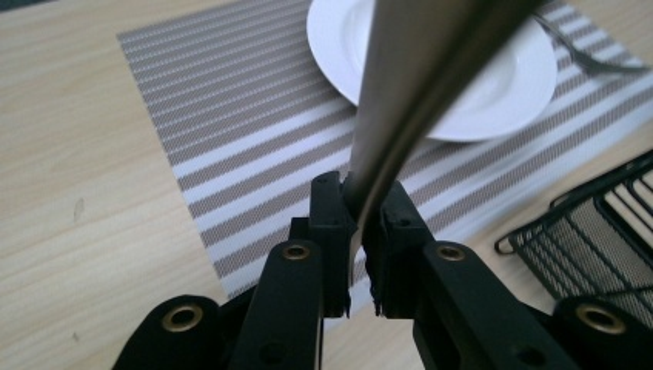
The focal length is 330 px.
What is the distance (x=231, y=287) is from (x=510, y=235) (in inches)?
7.13

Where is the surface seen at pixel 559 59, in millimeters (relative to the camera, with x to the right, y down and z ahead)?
(240, -128, 338)

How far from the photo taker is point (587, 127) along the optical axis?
300 millimetres

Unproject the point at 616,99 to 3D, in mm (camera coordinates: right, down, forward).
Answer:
(283, -82, 321)

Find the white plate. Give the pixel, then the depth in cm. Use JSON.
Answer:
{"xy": [493, 93], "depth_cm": 28.0}

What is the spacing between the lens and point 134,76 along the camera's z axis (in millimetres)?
273

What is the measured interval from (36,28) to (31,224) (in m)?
0.19

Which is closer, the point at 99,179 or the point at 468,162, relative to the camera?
the point at 99,179

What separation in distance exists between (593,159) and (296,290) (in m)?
0.33

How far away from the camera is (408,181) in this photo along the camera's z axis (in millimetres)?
255

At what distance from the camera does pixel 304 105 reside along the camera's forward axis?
27.6cm

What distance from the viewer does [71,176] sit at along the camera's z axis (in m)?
0.23

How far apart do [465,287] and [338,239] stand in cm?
2.9

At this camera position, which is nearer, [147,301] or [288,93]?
[147,301]

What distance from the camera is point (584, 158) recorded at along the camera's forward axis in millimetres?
285

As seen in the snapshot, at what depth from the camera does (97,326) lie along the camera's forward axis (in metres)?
0.19

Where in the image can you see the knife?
(416, 85)

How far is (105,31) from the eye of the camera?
0.29 metres

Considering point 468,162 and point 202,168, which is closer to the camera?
point 202,168
